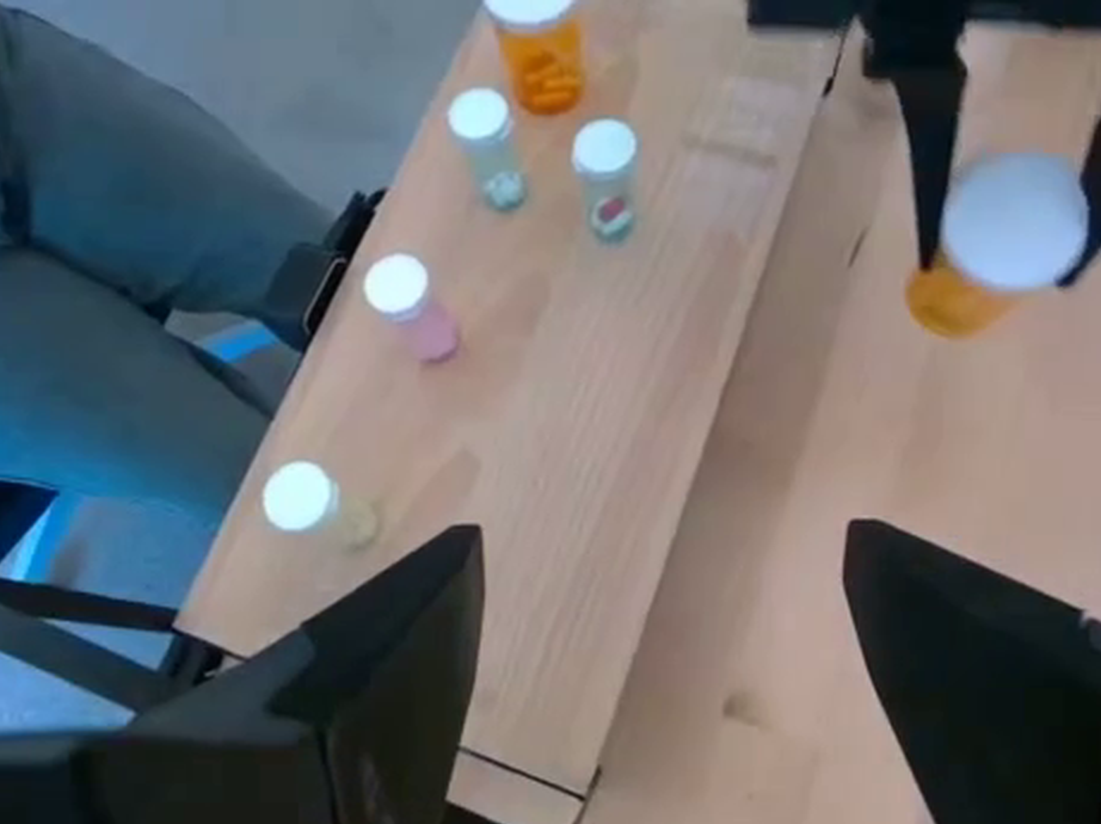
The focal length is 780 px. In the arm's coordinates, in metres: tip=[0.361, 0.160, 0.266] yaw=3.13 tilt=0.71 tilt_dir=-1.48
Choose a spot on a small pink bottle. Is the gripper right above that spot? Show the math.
Small pink bottle: at (400, 297)
Going straight down, the gripper lands at: (684, 660)
Error right in the picture: about -0.110 m
Error up in the picture: about 0.136 m
Picture right, in the arm's axes = (cos(yaw), sin(yaw)) = (cos(3.13), sin(3.13)) = (-1.000, 0.012)
Picture up, in the arm's axes = (-sin(yaw), cos(yaw)) = (-0.012, -1.000)
Move = error right * picture right + error up * picture up = -0.110 * (-1.000, 0.012) + 0.136 * (-0.012, -1.000) = (0.108, -0.137) m
Target = tip + move = (0.361, 0.160) + (0.108, -0.137) = (0.469, 0.023) m
Distance to move = sqrt(0.108^2 + (-0.137)^2) = 0.174 m
Lined up (within 0.02 m)? 0.174 >= 0.02, so no
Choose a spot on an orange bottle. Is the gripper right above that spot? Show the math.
Orange bottle: at (548, 51)
Going straight down, the gripper lands at: (684, 660)
Error right in the picture: about -0.054 m
Error up in the picture: about 0.273 m
Picture right, in the arm's axes = (cos(yaw), sin(yaw)) = (cos(3.13), sin(3.13)) = (-1.000, 0.012)
Picture up, in the arm's axes = (-sin(yaw), cos(yaw)) = (-0.012, -1.000)
Move = error right * picture right + error up * picture up = -0.054 * (-1.000, 0.012) + 0.273 * (-0.012, -1.000) = (0.051, -0.274) m
Target = tip + move = (0.361, 0.160) + (0.051, -0.274) = (0.412, -0.114) m
Distance to move = sqrt(0.051^2 + (-0.274)^2) = 0.279 m
Lined up (within 0.02 m)? 0.279 >= 0.02, so no
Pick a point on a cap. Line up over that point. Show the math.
Cap: at (1016, 211)
Going straight down, the gripper lands at: (684, 660)
Error right in the picture: about 0.111 m
Error up in the picture: about 0.127 m
Picture right, in the arm's axes = (cos(yaw), sin(yaw)) = (cos(3.13), sin(3.13)) = (-1.000, 0.012)
Picture up, in the arm's axes = (-sin(yaw), cos(yaw)) = (-0.012, -1.000)
Move = error right * picture right + error up * picture up = 0.111 * (-1.000, 0.012) + 0.127 * (-0.012, -1.000) = (-0.113, -0.126) m
Target = tip + move = (0.361, 0.160) + (-0.113, -0.126) = (0.248, 0.034) m
Distance to move = sqrt((-0.113)^2 + (-0.126)^2) = 0.169 m
Lined up to begin with (within 0.02 m)? 0.169 >= 0.02, so no
